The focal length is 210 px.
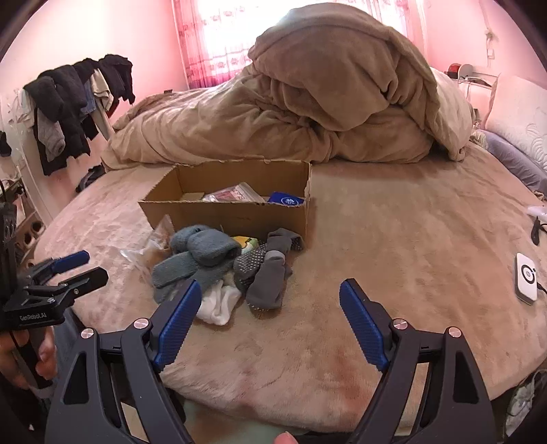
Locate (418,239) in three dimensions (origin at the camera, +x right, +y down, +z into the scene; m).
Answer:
(0.212, 0.022, 0.246)

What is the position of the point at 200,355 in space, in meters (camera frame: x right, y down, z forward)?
(-0.073, 0.137, 0.180)

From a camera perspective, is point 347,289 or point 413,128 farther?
point 413,128

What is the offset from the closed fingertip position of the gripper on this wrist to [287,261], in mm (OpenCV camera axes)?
(20, 9, 126)

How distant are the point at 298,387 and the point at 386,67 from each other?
0.482 meters

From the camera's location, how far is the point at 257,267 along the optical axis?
21.6cm

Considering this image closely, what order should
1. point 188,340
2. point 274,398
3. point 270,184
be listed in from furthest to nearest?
1. point 270,184
2. point 188,340
3. point 274,398

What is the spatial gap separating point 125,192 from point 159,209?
339 mm

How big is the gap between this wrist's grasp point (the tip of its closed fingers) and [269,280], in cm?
7.9

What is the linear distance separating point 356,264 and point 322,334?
0.097 meters

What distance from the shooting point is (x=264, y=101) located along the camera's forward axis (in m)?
0.442

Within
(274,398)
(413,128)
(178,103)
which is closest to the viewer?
(274,398)

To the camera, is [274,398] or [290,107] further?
[290,107]

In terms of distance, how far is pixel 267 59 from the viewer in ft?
1.079

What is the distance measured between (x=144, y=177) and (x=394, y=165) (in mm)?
696

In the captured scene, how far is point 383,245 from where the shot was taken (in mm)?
249

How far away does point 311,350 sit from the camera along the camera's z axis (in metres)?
0.170

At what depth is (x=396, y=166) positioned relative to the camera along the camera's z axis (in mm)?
436

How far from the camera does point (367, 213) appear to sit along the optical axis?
30.6 cm

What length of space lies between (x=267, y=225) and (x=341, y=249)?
0.098m

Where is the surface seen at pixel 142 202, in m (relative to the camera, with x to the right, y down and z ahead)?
(-0.192, -0.033, 0.275)

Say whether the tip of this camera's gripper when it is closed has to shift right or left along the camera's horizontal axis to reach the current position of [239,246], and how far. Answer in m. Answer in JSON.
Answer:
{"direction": "left", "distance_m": 0.032}

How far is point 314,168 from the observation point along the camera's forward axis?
44.1 cm

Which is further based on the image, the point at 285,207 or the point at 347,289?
the point at 285,207

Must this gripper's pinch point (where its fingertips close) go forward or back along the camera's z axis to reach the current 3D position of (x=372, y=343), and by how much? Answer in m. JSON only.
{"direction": "back", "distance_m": 0.060}

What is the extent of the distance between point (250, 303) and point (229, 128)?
391 mm

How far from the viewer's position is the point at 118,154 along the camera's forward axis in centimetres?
66.7
